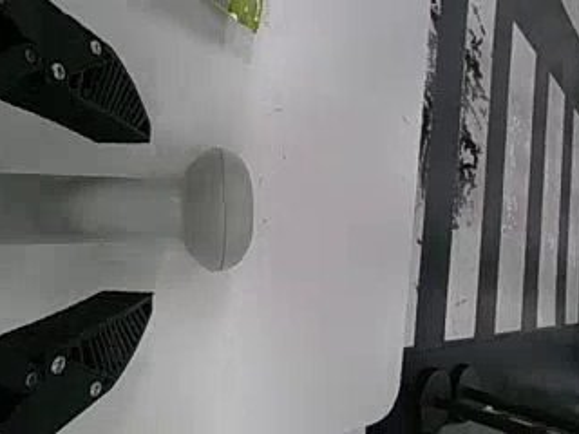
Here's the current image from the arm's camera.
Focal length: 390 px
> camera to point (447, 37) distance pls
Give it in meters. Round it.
Close to 2.2 metres.
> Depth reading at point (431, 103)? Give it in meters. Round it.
Approximately 2.0 metres.
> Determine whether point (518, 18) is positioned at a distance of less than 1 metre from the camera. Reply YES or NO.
NO
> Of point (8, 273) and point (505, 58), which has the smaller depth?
Closer: point (8, 273)
